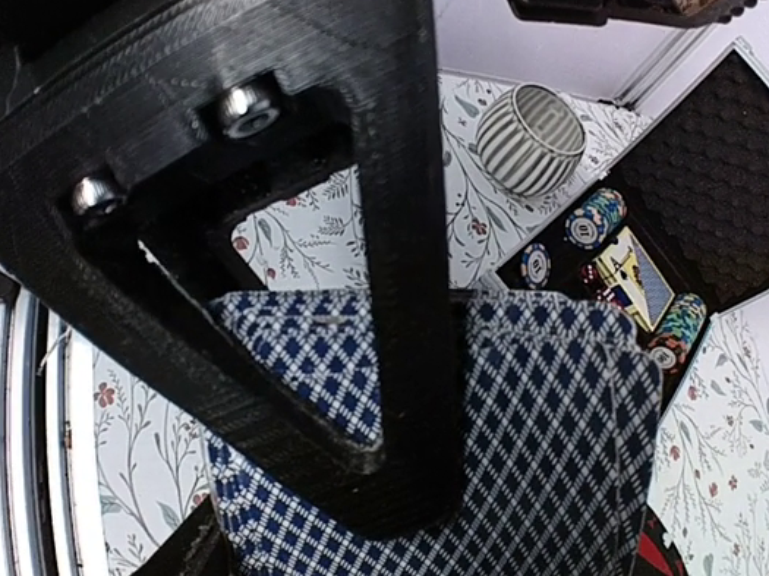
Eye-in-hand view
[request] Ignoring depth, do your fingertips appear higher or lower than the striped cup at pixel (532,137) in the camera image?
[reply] lower
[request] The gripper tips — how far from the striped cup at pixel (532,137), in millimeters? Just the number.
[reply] 365
